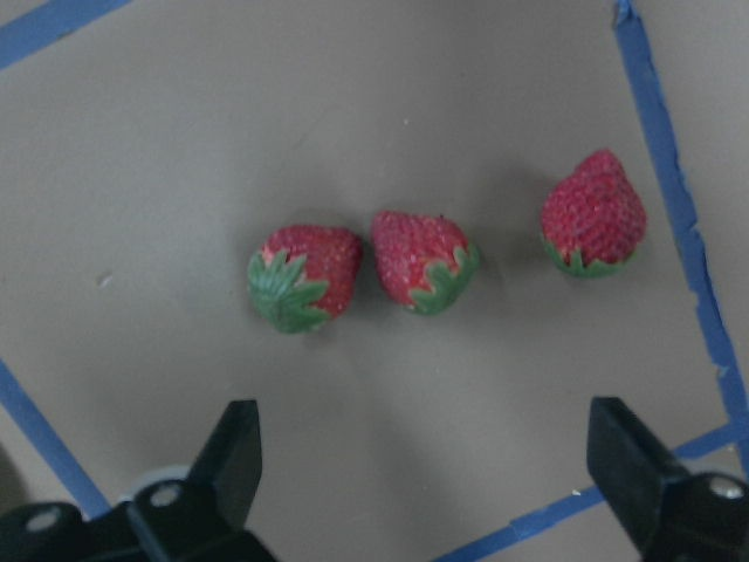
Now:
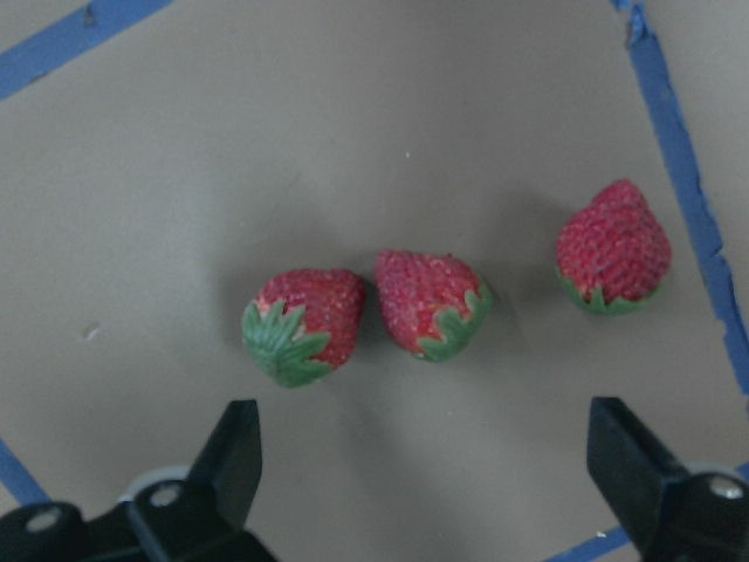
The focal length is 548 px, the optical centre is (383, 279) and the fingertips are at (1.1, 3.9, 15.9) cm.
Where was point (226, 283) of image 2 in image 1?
[233, 237]
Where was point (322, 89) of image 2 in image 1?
[329, 57]
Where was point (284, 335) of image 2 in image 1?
[287, 281]
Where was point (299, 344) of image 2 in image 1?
[299, 291]
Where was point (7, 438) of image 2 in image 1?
[22, 379]
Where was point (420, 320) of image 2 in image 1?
[412, 272]
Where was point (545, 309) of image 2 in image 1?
[529, 273]
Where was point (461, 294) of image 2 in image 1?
[450, 249]
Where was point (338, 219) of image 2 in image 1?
[340, 180]
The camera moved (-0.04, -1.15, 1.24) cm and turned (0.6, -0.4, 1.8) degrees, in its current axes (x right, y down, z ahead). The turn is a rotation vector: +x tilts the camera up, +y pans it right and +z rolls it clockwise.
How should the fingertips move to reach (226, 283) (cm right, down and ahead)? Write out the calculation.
Same point in image 1: (233, 237)
Lens distortion: small
Corrected for the turn = (233, 237) rotated by (-0.6, 0.4, -1.8) degrees = (236, 247)
Disparity in y = 247 - 283 = -36 px
Pixels from centre = 247 - 279 = -32 px
Depth = (focal length · move down - pixels from centre · move ahead) / disparity = (548 · (-1.15) - (-32) · 1.24) / (-36) = (-630.2 - (-39.68)) / (-36) = -590.52 / (-36) = 16.4 cm
Right of the camera = (x - centre x) · depth / focal length = (226 - 383) · 16.4 / 548 = -4.7 cm
Down from the camera = (y - centre y) · depth / focal length = (283 - 279) · 16.4 / 548 = 0.1 cm
From the fingertips = (right, down, depth) - fingertips = (-4.7, 0.1, 16.4) - (1.1, 3.9, 15.9) = (-5.8, -3.8, 0.5) cm
Is that point where the fingertips would close? no
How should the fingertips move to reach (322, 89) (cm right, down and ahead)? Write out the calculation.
Same point in image 1: (329, 57)
Lens distortion: small
Corrected for the turn = (329, 57) rotated by (-0.6, 0.4, -1.8) degrees = (326, 66)
Disparity in y = 66 - 89 = -23 px
Pixels from centre = 66 - 279 = -213 px
Depth = (focal length · move down - pixels from centre · move ahead) / disparity = (548 · (-1.15) - (-213) · 1.24) / (-23) = (-630.2 - (-264.12)) / (-23) = -366.08 / (-23) = 15.9 cm
Right of the camera = (x - centre x) · depth / focal length = (322 - 383) · 15.9 / 548 = -1.8 cm
Down from the camera = (y - centre y) · depth / focal length = (89 - 279) · 15.9 / 548 = -5.5 cm
From the fingertips = (right, down, depth) - fingertips = (-1.8, -5.5, 15.9) - (1.1, 3.9, 15.9) = (-2.9, -9.4, 0.0) cm
Is that point where the fingertips would close? no
